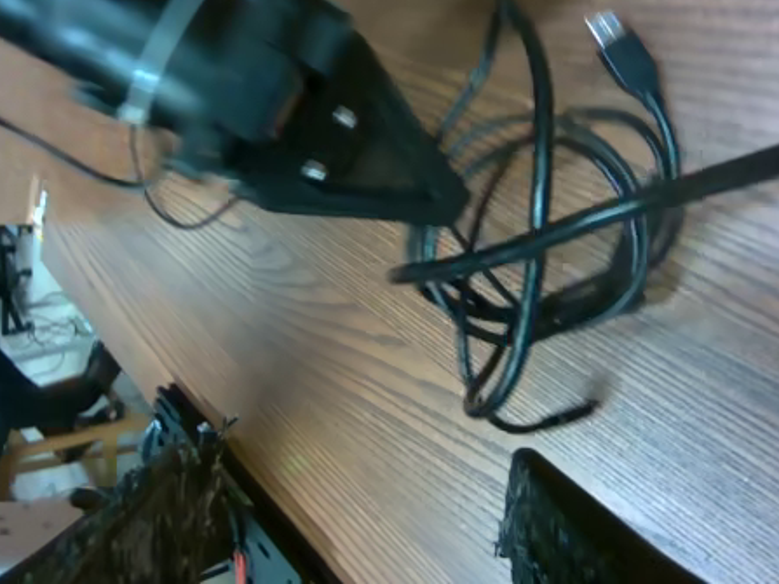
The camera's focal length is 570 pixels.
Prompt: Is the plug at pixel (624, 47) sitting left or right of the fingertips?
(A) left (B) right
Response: B

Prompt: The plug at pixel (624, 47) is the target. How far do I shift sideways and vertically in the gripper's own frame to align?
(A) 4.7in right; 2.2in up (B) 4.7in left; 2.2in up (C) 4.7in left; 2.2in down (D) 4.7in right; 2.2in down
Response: A

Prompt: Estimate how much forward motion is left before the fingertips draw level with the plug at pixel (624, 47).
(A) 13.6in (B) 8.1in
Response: B

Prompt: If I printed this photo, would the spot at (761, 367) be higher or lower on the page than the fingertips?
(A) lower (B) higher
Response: B

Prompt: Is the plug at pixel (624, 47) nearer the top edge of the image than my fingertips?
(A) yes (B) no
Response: A

